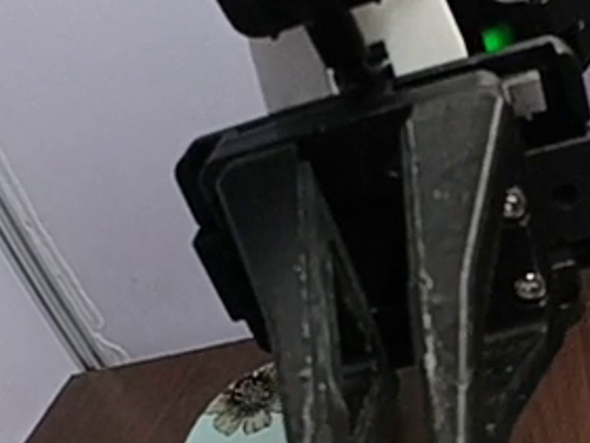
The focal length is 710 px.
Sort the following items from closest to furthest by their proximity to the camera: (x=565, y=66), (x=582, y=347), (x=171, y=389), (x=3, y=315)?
1. (x=565, y=66)
2. (x=582, y=347)
3. (x=171, y=389)
4. (x=3, y=315)

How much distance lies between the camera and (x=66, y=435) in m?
0.791

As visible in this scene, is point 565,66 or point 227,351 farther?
point 227,351

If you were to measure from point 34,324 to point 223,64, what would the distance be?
0.450 m

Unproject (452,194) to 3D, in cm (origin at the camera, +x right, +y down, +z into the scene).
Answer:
(2.8, -0.5, 12.2)

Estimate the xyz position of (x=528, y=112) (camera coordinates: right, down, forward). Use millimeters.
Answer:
(53, -25, 154)

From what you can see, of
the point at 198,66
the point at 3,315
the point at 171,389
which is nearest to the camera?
the point at 198,66

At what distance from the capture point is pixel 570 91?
0.150m

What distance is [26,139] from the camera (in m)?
0.845

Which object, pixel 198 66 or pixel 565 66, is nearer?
pixel 565 66

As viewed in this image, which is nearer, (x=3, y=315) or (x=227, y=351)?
(x=227, y=351)

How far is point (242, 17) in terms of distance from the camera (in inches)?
5.27

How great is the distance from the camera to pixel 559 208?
0.510 ft

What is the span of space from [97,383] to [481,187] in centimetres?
83.9

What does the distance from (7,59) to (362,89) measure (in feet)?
2.479

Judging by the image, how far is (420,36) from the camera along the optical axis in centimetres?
16.0

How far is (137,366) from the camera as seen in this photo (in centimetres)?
87.3

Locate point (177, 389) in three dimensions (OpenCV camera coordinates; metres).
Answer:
(-0.135, 0.189, 0.778)

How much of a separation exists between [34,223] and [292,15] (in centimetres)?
84.3

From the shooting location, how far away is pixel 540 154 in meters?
0.152

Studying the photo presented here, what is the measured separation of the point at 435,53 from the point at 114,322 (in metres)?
0.859

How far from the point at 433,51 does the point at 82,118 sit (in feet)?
2.337

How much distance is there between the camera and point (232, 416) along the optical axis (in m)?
0.661
